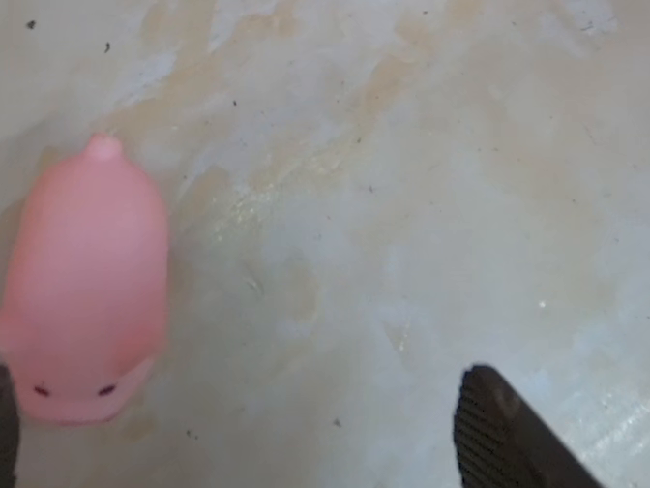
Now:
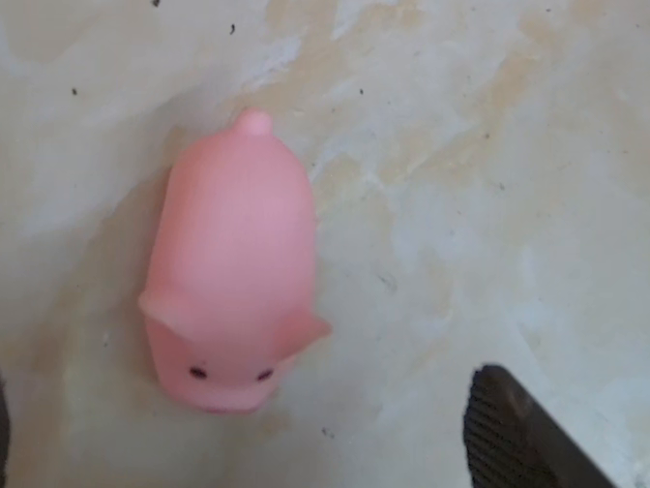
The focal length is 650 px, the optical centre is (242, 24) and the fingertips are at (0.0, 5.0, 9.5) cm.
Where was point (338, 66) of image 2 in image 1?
[212, 79]
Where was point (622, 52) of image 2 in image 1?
[497, 51]
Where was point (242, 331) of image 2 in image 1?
[80, 351]
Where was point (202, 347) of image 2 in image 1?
[40, 367]
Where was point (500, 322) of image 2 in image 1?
[364, 321]
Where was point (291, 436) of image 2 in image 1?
[155, 439]
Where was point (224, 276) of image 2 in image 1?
[61, 300]
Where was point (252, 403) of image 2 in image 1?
[107, 413]
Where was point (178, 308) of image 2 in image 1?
[15, 332]
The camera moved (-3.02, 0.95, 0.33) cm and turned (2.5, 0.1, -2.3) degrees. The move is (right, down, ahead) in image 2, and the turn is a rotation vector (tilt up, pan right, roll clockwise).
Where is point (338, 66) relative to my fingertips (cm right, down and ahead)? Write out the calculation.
Match in image 1: (212, 79)
Lens distortion: small
Corrected for the turn = (212, 79) rotated by (-2.5, -0.1, 2.3) degrees = (208, 106)
Parallax in x = 208 - 338 = -130 px
Pixels from centre = 208 - 242 = -34 px
Depth = (focal length * move right - pixels from centre * move ahead) / parallax = (650 * (-3.02) - (-34) * 0.33) / (-130) = (-1963 - (-11.22)) / (-130) = -1951.78 / (-130) = 15.0 cm
Right of the camera = (x - centre x) * depth / focal length = (338 - 242) * 15.0 / 650 = 2.2 cm
Down from the camera = (y - centre y) * depth / focal length = (66 - 24) * 15.0 / 650 = 1.0 cm
From the fingertips = (right, down, depth) - fingertips = (2.2, 1.0, 15.0) - (0.0, 5.0, 9.5) = (2.2, -4.0, 5.5) cm
If I closed now, would that point be between the fingertips? no
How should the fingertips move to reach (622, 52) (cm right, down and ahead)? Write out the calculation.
Match in image 1: (497, 51)
Lens distortion: small
Corrected for the turn = (497, 51) rotated by (-2.5, -0.1, 2.3) degrees = (495, 90)
Parallax in x = 495 - 622 = -127 px
Pixels from centre = 495 - 242 = 253 px
Depth = (focal length * move right - pixels from centre * move ahead) / parallax = (650 * (-3.02) - 253 * 0.33) / (-127) = (-1963 - 83.49) / (-127) = -2046.49 / (-127) = 16.1 cm
Right of the camera = (x - centre x) * depth / focal length = (622 - 242) * 16.1 / 650 = 9.4 cm
Down from the camera = (y - centre y) * depth / focal length = (52 - 24) * 16.1 / 650 = 0.7 cm
From the fingertips = (right, down, depth) - fingertips = (9.4, 0.7, 16.1) - (0.0, 5.0, 9.5) = (9.4, -4.3, 6.6) cm
If I closed now, would that point be between the fingertips? no
